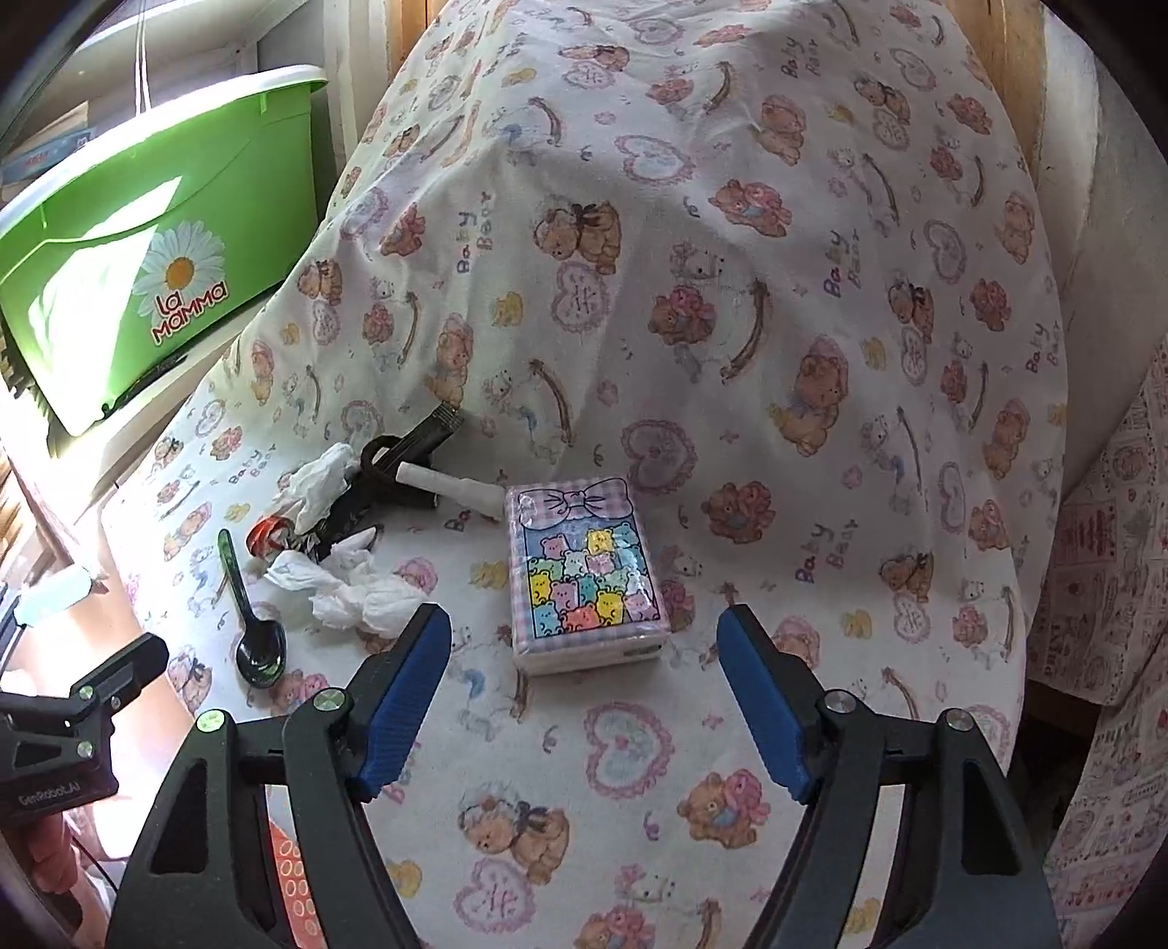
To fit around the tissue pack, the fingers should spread 50 millimetres.
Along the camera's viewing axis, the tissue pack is 148 millimetres out.
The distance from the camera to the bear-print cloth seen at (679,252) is 144 millimetres.
